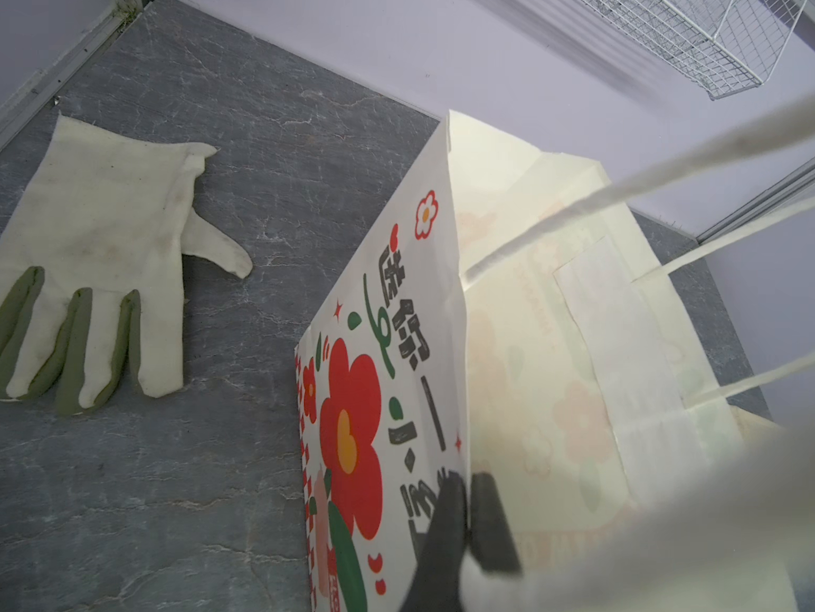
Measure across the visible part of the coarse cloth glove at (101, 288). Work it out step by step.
True size ~ 24.4 cm
Edges: (43, 393), (183, 143)
Size in the image = sqrt((183 - 43)**2 + (393 - 143)**2) = 287 px
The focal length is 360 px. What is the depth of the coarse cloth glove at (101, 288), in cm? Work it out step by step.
Depth = focal length * true size / size in the image = 360 * 24.4 / 287 = 30.6 cm
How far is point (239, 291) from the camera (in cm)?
34.5
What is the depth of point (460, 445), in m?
0.085
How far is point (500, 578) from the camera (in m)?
0.060
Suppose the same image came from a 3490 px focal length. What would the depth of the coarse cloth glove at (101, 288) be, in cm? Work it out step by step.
Depth = focal length * true size / size in the image = 3490 * 24.4 / 287 = 296.7 cm
